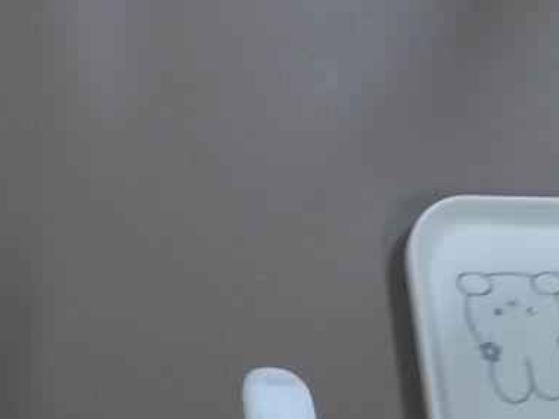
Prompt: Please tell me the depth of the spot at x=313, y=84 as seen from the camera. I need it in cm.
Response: 37.0

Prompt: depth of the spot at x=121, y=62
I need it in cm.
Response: 34.6

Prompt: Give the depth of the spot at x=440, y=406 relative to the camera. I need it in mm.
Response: 312

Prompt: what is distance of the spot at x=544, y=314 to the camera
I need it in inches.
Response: 13.6

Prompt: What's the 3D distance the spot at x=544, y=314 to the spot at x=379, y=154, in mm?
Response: 114

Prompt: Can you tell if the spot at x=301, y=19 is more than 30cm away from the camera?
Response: yes

